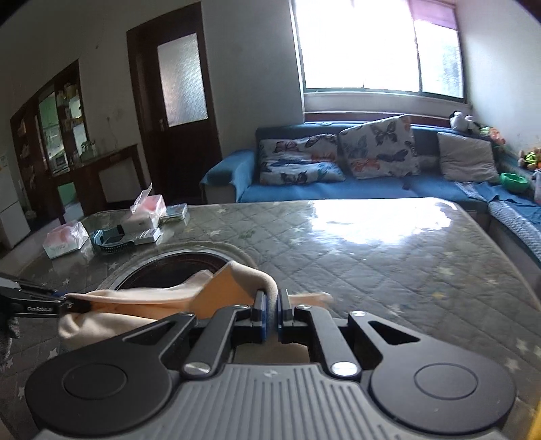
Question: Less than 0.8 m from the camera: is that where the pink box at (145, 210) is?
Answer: yes

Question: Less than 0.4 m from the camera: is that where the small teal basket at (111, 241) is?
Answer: no

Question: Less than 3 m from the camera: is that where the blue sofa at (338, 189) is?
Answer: yes

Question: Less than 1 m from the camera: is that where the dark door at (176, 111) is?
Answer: no

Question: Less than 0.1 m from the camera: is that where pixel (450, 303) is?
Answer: no

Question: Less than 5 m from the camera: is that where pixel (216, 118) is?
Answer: yes

